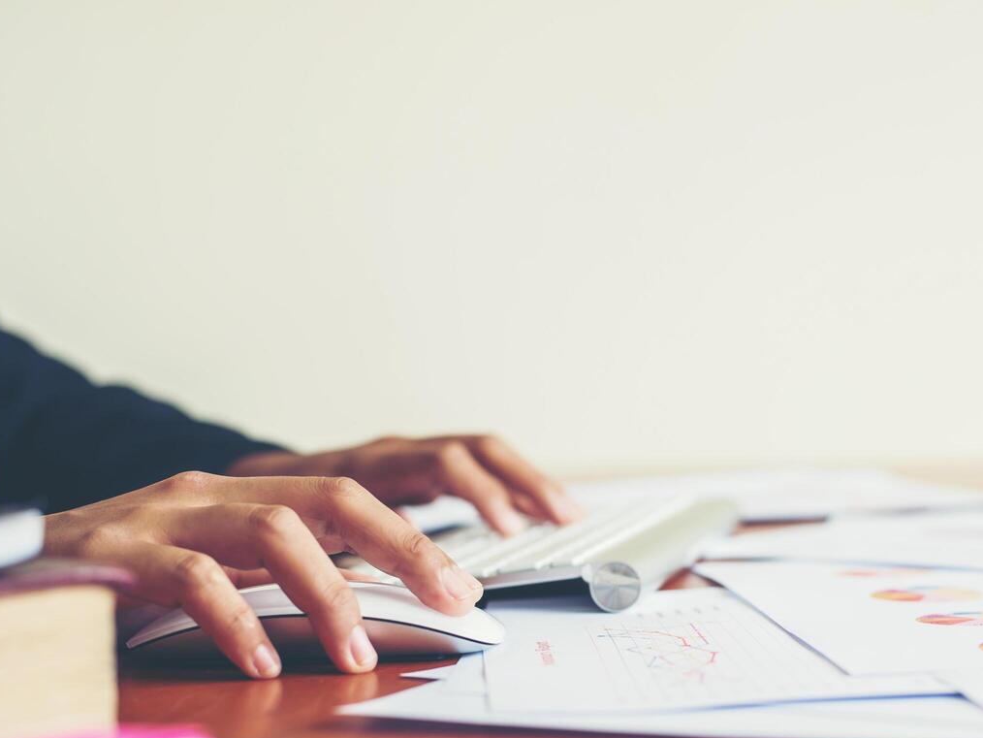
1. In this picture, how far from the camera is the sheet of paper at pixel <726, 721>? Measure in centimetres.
Roughly 44 centimetres from the viewpoint.
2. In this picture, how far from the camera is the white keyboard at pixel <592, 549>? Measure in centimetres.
Roughly 63 centimetres from the viewpoint.
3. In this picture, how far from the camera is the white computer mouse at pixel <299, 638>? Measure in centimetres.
Roughly 51 centimetres from the viewpoint.
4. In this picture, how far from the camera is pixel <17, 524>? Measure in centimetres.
Roughly 37 centimetres from the viewpoint.
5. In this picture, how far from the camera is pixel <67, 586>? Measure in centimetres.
Roughly 37 centimetres from the viewpoint.
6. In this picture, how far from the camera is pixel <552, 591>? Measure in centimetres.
Roughly 61 centimetres from the viewpoint.
